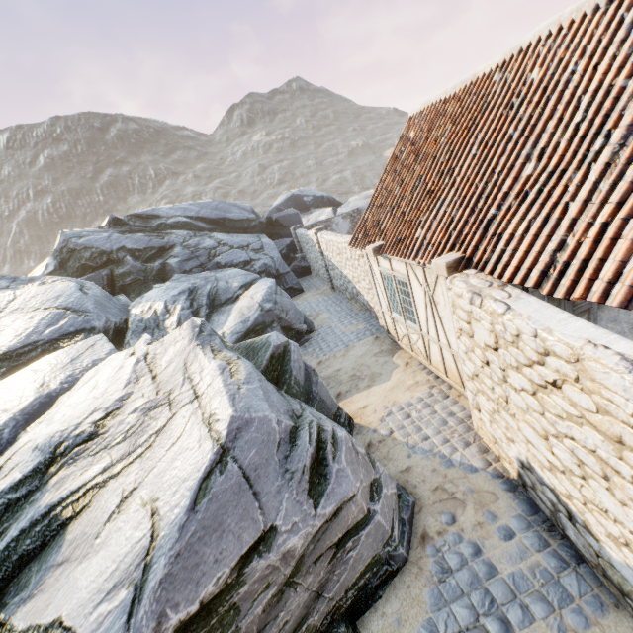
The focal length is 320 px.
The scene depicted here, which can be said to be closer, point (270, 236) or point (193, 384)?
point (193, 384)

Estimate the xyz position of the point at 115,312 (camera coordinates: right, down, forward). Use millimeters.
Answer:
(-7090, -157, 11148)

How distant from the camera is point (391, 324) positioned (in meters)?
9.46

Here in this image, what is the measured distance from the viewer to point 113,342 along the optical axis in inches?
413

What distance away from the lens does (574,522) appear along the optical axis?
3658 mm

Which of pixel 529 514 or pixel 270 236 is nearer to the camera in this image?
pixel 529 514

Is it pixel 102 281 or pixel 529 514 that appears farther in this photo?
pixel 102 281

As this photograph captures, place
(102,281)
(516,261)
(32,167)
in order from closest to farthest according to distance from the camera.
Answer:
(516,261)
(102,281)
(32,167)

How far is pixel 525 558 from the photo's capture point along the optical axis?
12.9ft

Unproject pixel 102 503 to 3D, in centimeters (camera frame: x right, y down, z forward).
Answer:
(-228, 199, 337)

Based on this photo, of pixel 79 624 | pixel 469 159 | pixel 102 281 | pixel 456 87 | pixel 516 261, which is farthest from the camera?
pixel 102 281

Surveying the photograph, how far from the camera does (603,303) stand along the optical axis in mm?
3104

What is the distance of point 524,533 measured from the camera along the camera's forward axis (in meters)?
4.15

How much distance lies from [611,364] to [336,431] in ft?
8.73

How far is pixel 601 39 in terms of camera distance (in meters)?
4.29

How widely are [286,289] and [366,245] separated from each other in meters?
9.27

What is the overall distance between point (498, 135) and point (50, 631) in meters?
8.30

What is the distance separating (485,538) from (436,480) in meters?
1.05

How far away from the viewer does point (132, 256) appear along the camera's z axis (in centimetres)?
1664

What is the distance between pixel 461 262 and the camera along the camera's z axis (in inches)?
201

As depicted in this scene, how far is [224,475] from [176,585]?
825mm

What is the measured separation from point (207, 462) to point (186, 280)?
12.2m

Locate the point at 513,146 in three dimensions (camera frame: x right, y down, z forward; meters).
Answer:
(3.14, -2.70, 5.03)
